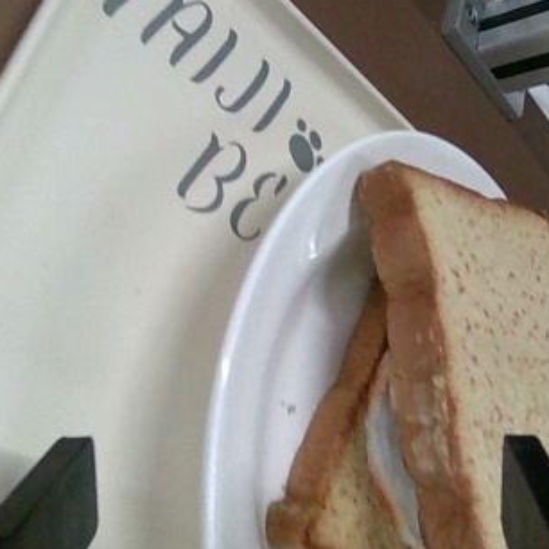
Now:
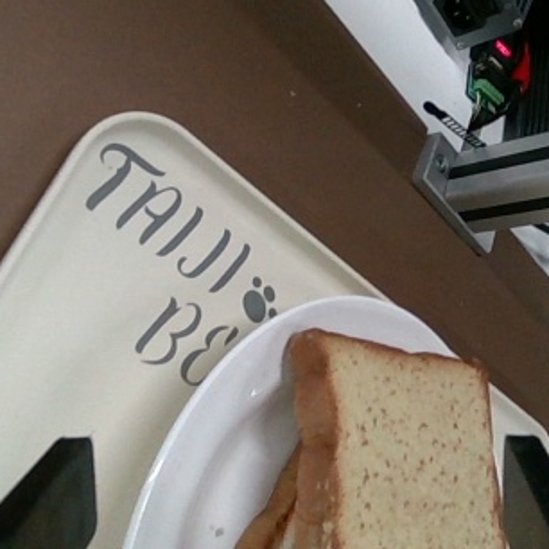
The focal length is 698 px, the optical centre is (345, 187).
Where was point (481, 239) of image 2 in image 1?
[513, 101]
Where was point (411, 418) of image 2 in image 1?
[499, 267]
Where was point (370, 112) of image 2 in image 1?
out of view
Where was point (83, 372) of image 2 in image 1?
[120, 216]
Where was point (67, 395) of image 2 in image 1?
[104, 243]
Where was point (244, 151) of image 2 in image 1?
out of view
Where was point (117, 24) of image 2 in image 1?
out of view
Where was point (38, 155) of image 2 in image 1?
out of view
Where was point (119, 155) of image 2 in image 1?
out of view
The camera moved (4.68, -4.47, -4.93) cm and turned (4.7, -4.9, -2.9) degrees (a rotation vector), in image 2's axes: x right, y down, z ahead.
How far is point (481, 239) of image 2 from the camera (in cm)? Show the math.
In image 1: (513, 101)
Lens distortion: small
Without the rotation = (513, 101) rotated by (-4.7, 4.9, 2.9) degrees = (579, 168)
Shift in x = 579 - 481 = 98 px
Pixels from centre = 579 - 345 = 234 px
Depth = (focal length · move right - pixels from centre · move ahead) / shift = (698 · 4.68 - 234 · (-4.93)) / 98 = (3266.64 - (-1153.62)) / 98 = 4420.26 / 98 = 45.1 cm
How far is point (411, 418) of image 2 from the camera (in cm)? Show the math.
In image 1: (499, 267)
Lens distortion: small
Without the rotation = (499, 267) rotated by (-4.7, 4.9, 2.9) degrees = (560, 338)
Shift in x = 560 - 411 = 149 px
Pixels from centre = 560 - 345 = 215 px
Depth = (focal length · move right - pixels from centre · move ahead) / shift = (698 · 4.68 - 215 · (-4.93)) / 149 = (3266.64 - (-1059.95)) / 149 = 4326.59 / 149 = 29.0 cm
